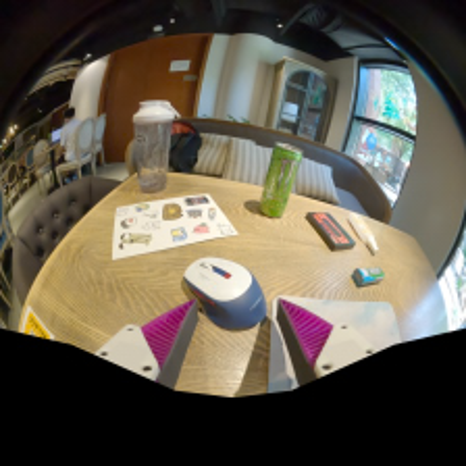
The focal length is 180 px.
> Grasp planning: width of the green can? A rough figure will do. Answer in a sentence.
I'd put it at 2 inches.
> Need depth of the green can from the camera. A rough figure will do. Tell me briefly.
Depth: 12 inches.
